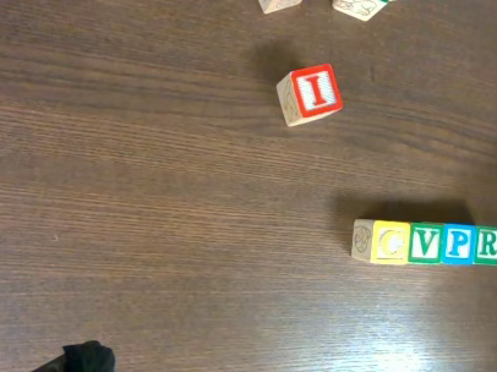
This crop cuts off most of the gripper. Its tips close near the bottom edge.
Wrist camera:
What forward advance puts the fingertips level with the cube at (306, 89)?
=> 0.19 metres.
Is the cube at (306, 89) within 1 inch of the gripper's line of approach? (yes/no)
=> No.
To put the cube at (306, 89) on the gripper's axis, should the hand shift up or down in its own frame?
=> Up.
